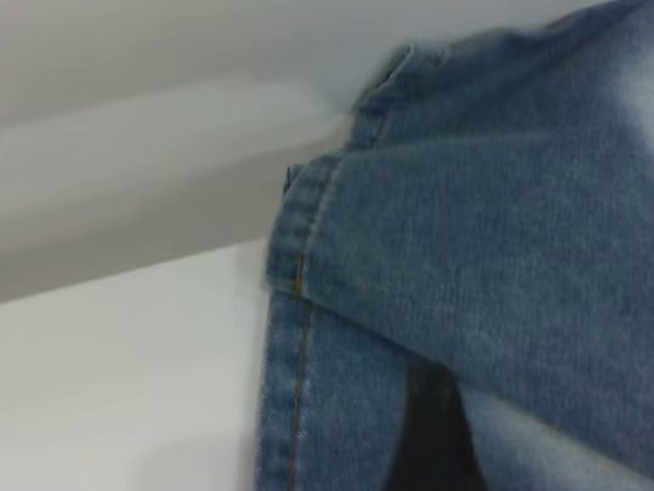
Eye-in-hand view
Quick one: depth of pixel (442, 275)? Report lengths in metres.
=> Maybe 0.290 m.
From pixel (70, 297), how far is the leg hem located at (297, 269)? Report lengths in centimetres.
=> I get 8.9 cm.
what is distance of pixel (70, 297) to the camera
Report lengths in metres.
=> About 0.290 m from the camera.
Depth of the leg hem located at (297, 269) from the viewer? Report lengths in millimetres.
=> Close to 293 mm.
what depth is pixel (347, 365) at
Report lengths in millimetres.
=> I'd estimate 283 mm.
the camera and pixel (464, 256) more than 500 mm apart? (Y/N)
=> N
